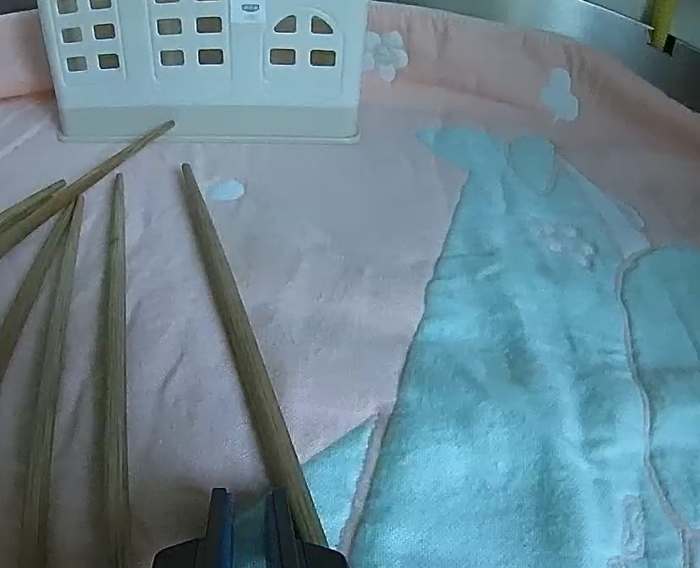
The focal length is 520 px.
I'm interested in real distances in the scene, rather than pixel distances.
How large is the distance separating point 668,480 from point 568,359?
58 mm

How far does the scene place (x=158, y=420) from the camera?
137 millimetres

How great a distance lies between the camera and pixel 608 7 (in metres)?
0.369

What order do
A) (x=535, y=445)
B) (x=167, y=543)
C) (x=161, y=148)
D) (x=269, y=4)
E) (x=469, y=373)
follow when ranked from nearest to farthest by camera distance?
(x=167, y=543) < (x=535, y=445) < (x=469, y=373) < (x=269, y=4) < (x=161, y=148)

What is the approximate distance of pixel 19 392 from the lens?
0.136 m

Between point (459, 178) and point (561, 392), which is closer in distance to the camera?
point (561, 392)

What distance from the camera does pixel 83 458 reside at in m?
0.122

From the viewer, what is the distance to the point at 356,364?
0.165m

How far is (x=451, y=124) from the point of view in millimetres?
364

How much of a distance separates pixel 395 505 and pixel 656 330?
0.154 m

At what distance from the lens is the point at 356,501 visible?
0.416 ft

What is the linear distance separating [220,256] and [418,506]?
4.74 inches

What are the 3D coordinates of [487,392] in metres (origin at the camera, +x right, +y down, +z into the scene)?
(0.045, 0.033, 0.160)

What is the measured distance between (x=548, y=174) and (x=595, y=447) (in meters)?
0.216

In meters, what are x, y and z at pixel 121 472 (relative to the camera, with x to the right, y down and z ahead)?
(-0.059, 0.049, 0.119)

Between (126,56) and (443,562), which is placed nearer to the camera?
(443,562)

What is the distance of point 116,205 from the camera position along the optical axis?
0.223m

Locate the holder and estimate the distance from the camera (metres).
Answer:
(211, 31), 0.256 metres
